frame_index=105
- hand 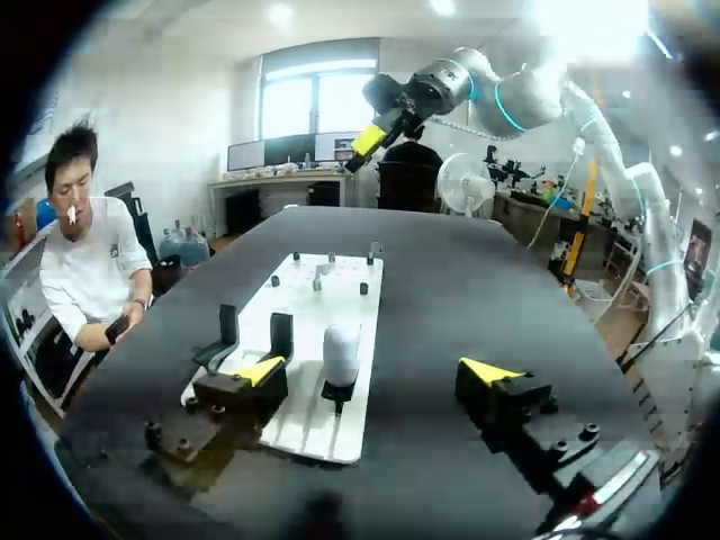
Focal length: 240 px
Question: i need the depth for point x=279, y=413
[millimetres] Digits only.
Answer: 145

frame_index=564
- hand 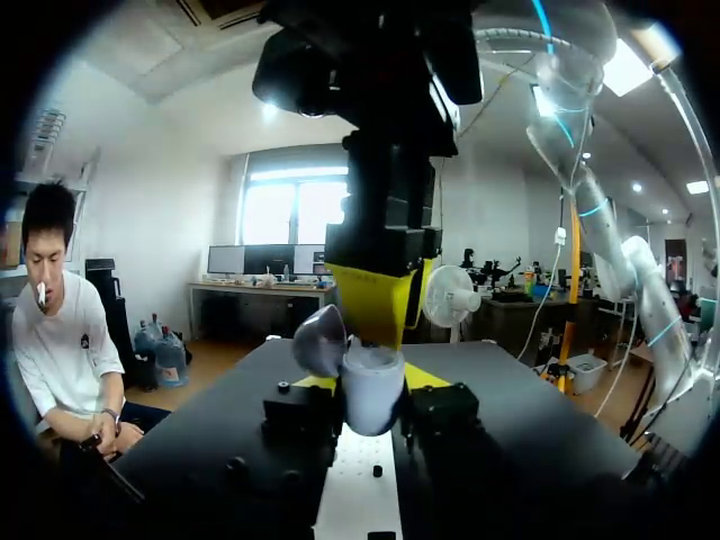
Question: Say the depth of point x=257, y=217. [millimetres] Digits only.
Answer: 2937

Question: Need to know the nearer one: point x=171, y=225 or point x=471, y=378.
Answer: point x=471, y=378

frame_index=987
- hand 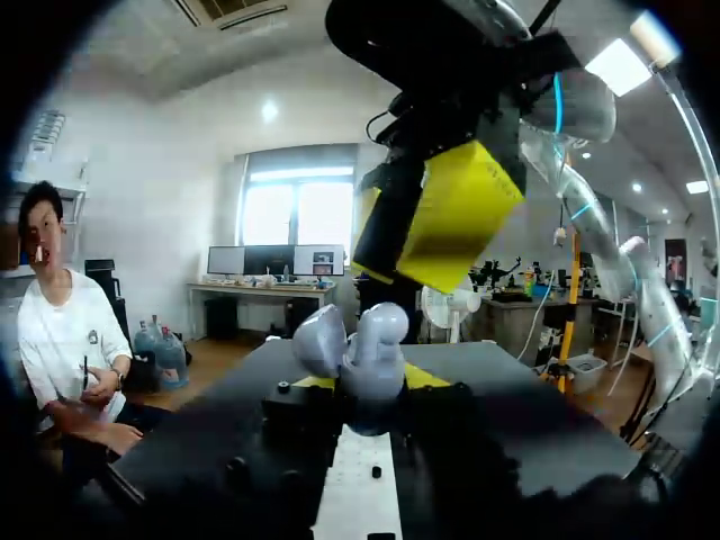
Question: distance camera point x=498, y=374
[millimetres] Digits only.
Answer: 430

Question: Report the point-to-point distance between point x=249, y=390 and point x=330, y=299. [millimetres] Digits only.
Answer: 2143

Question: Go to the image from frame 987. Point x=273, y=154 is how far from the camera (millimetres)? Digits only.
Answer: 2807

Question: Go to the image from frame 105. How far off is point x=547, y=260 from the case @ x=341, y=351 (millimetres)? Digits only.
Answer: 1855

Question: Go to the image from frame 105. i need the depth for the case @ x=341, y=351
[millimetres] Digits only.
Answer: 146

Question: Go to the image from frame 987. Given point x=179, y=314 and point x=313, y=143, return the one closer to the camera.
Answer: point x=179, y=314

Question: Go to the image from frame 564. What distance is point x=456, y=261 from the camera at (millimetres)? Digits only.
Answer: 2766

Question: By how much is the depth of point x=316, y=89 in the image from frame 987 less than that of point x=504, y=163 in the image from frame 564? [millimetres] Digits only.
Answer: 993

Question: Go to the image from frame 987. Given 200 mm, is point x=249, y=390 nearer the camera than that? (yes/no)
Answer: no

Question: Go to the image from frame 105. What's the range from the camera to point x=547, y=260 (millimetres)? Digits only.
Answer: 1414

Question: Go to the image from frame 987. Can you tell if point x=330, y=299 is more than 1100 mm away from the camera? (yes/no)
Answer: yes

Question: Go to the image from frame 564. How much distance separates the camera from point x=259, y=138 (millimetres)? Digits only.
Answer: 2385

